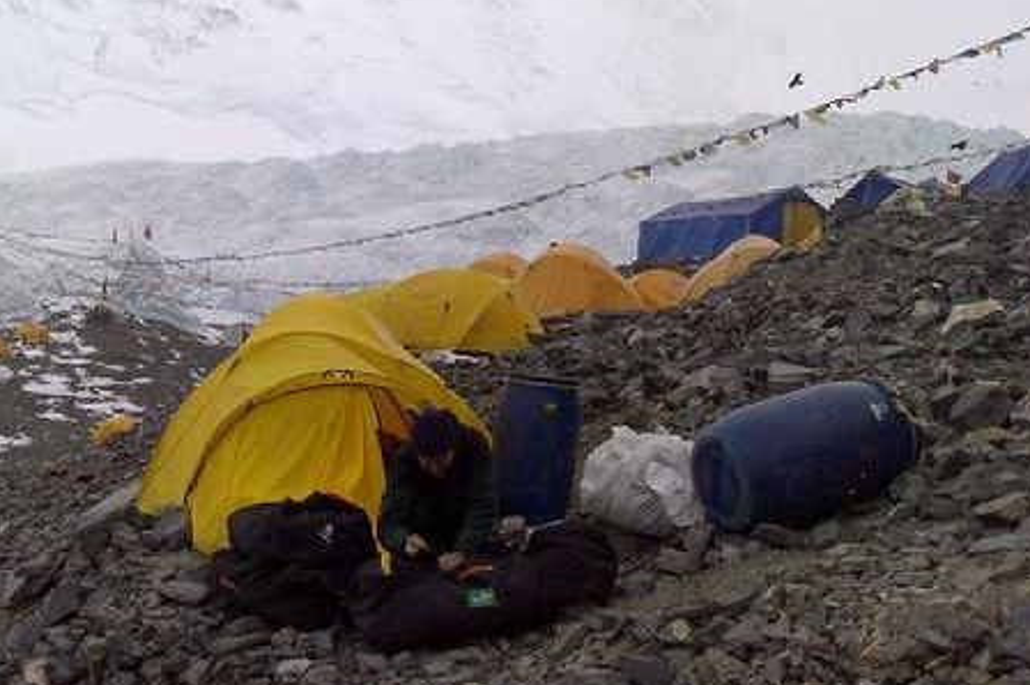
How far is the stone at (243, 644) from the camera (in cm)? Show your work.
Edge pixels: (208, 649), (270, 634)
True span ≈ 27.2 cm
Span in the image = sqrt((270 - 208)^2 + (649 - 634)^2) = 64 px
Focal length ≈ 1290 px
Distance = focal length * true span / span in the image = 1290 * 27.2 / 64 = 548.2 cm
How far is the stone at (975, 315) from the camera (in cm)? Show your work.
Edge pixels: (939, 330), (1004, 306)
True span ≈ 37.4 cm
Span in the image = sqrt((1004 - 939)^2 + (330 - 306)^2) = 69 px
Distance = focal length * true span / span in the image = 1290 * 37.4 / 69 = 699.2 cm
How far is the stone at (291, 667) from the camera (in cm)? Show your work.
Edge pixels: (274, 668), (311, 665)
True span ≈ 15.2 cm
Span in the image = sqrt((311 - 274)^2 + (668 - 665)^2) = 37 px
Distance = focal length * true span / span in the image = 1290 * 15.2 / 37 = 529.9 cm
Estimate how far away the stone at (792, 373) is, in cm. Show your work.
Edge pixels: (766, 371), (815, 377)
True span ≈ 27.0 cm
Span in the image = sqrt((815 - 766)^2 + (377 - 371)^2) = 49 px
Distance = focal length * true span / span in the image = 1290 * 27.0 / 49 = 710.8 cm
